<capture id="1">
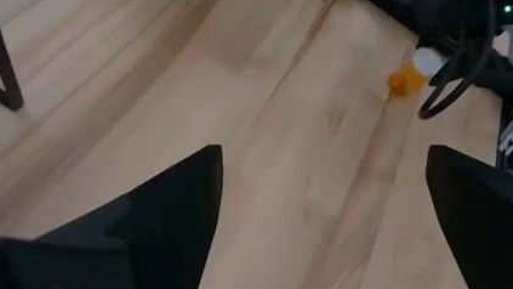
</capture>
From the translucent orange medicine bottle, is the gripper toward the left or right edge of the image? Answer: Left.
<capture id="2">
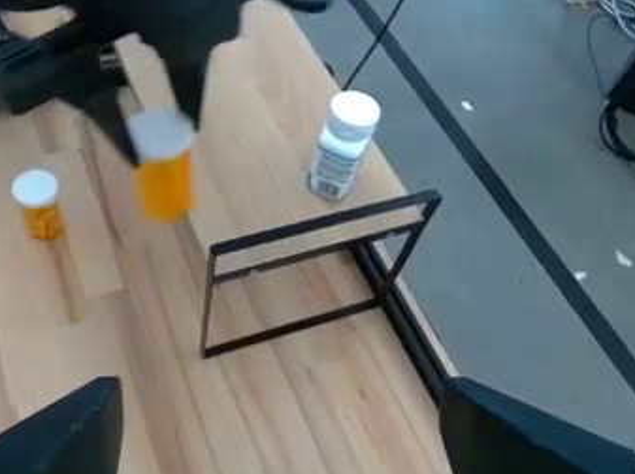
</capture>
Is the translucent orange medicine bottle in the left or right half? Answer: Left.
